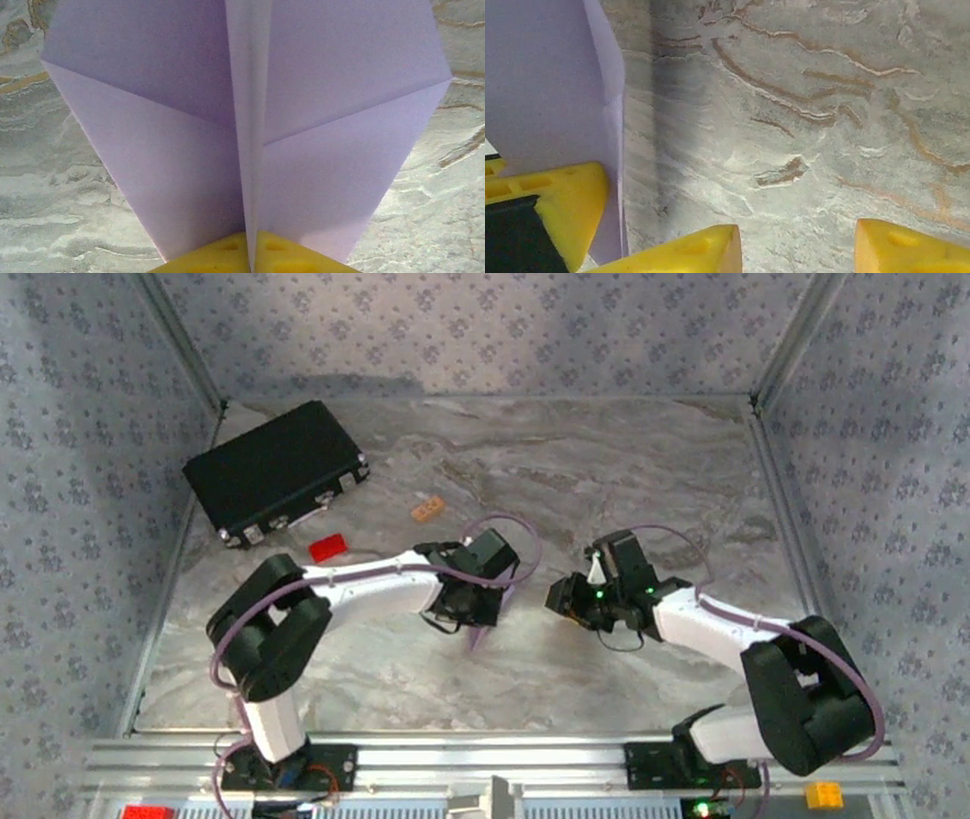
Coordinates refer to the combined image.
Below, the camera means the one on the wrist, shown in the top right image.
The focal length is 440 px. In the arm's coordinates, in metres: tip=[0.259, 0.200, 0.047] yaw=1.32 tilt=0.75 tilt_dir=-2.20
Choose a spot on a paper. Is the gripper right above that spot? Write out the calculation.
Paper: at (513, 10)
Spot straight below the gripper: (878, 189)
Error right in the image ≈ -0.115 m
Error up in the image ≈ 0.049 m
Image right, in the arm's axes = (cos(yaw), sin(yaw)) = (cos(1.32), sin(1.32)) = (0.248, 0.969)
Image up, in the arm's axes = (-sin(yaw), cos(yaw)) = (-0.969, 0.248)
Move = error right · image right + error up · image up = -0.115 · (0.248, 0.969) + 0.049 · (-0.969, 0.248) = (-0.076, -0.099) m
Target = tip + move = (0.259, 0.200) + (-0.076, -0.099) = (0.183, 0.101) m
Distance to move = √((-0.076)² + (-0.099)²) = 0.125 m
Lined up (within 0.02 m)? 0.125 ≥ 0.02, so no
